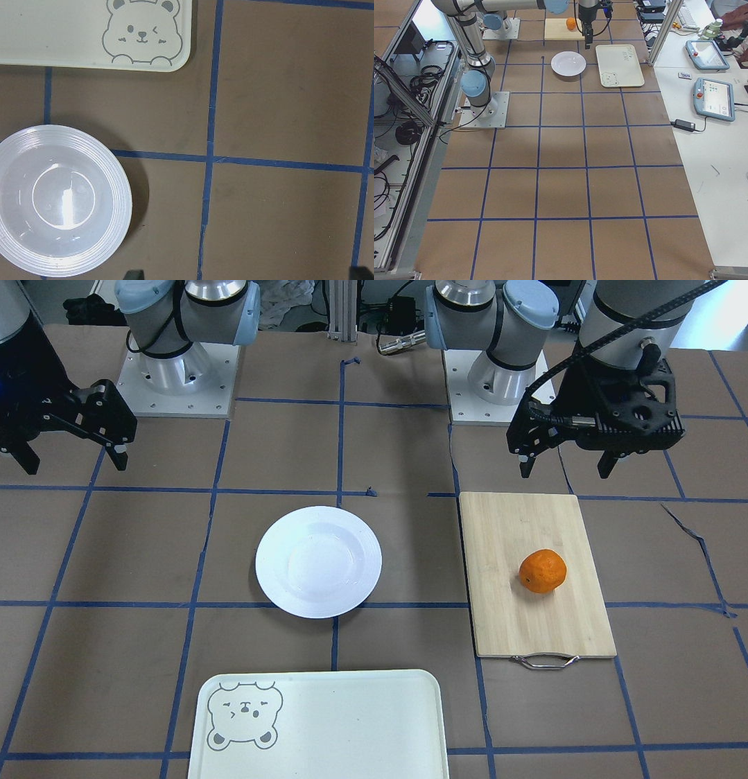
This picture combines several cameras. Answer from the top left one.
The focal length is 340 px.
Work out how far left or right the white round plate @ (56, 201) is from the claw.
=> left: 0.260 metres
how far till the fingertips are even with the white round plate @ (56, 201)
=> 0.342 metres
